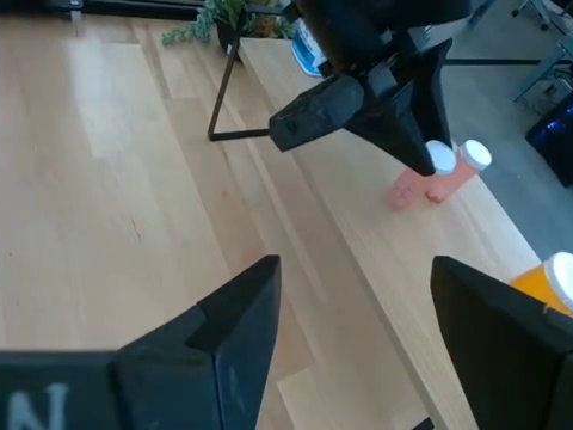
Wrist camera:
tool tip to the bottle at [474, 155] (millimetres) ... 243
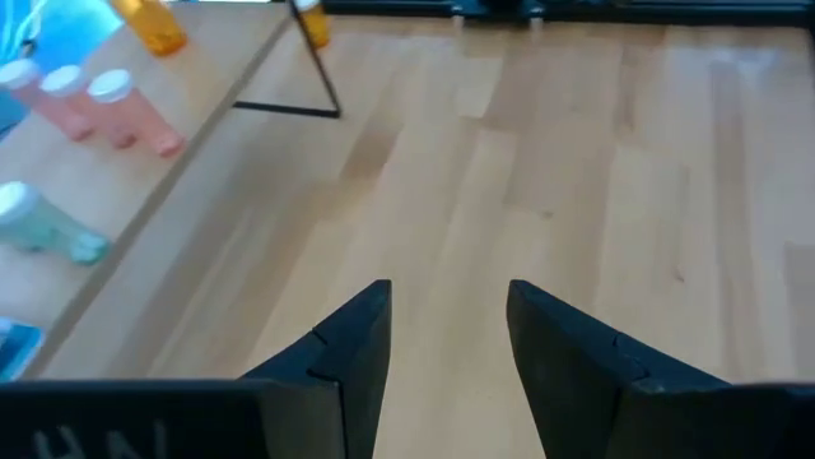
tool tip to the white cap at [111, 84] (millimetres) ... 286
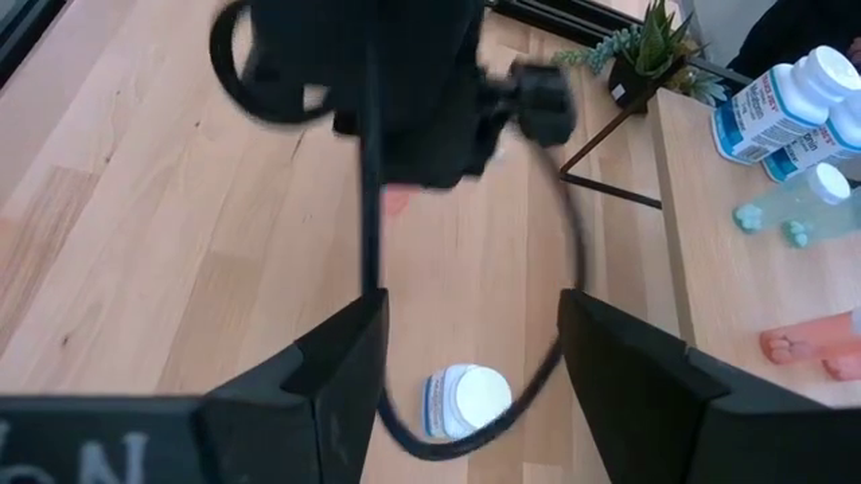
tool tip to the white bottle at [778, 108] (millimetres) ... 334
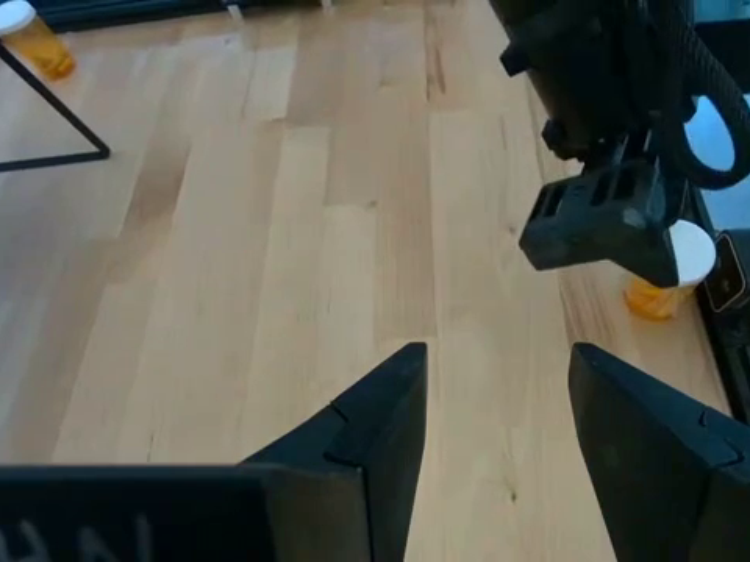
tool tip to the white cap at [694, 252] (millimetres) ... 249
